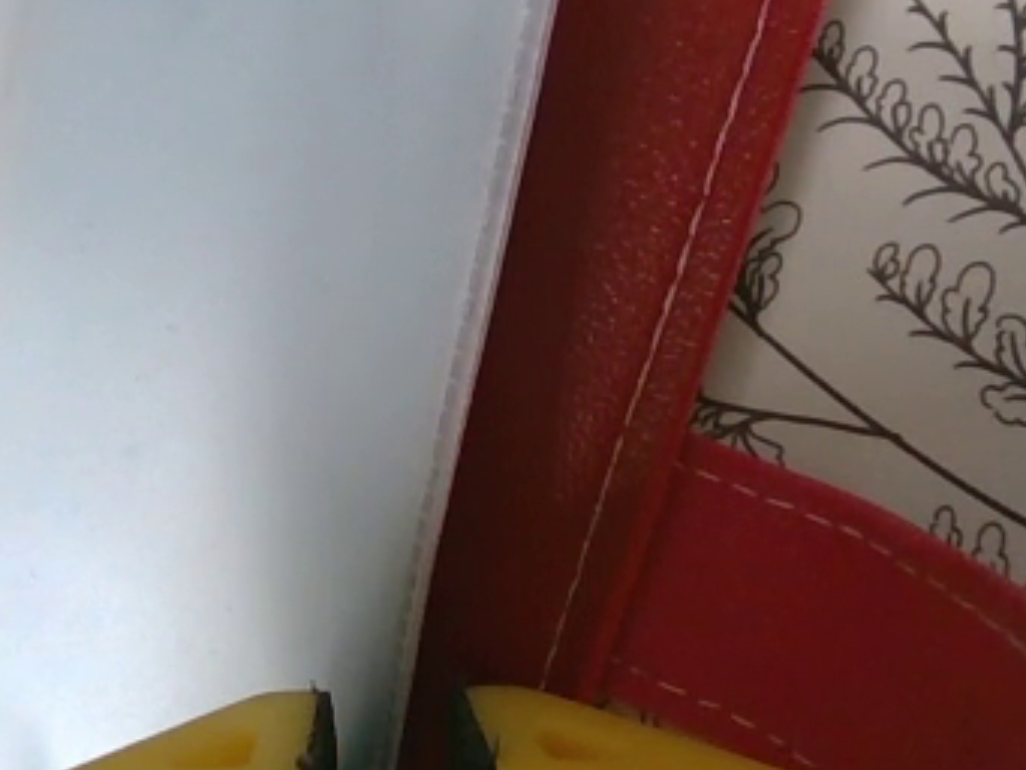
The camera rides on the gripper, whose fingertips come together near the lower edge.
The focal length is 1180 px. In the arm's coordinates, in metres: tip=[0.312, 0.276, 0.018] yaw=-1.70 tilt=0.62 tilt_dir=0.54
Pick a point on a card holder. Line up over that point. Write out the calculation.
Card holder: at (678, 175)
Where the gripper would land: (399, 741)
Offset right in the image ≈ 0.023 m
Offset up in the image ≈ 0.043 m
Image right, in the arm's axes = (cos(yaw), sin(yaw)) = (cos(-1.70), sin(-1.70)) = (-0.129, -0.992)
Image up, in the arm's axes = (-sin(yaw), cos(yaw)) = (0.992, -0.129)
Move = offset right × image right + offset up × image up = 0.023 × (-0.129, -0.992) + 0.043 × (0.992, -0.129) = (0.040, -0.028) m
New position = tip + move = (0.312, 0.276) + (0.040, -0.028) = (0.352, 0.248) m
Length of the move = √(0.040² + (-0.028)²) = 0.049 m
Lined up before the move (within 0.02 m)? 0.049 ≥ 0.02, so no
